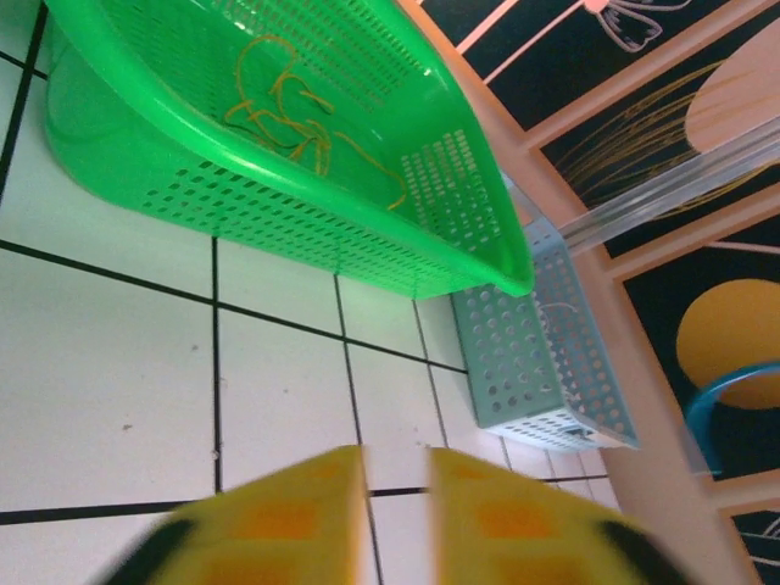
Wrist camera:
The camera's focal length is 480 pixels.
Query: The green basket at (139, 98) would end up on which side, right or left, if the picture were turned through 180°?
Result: Right
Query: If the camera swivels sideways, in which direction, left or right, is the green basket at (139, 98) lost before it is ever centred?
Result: Right
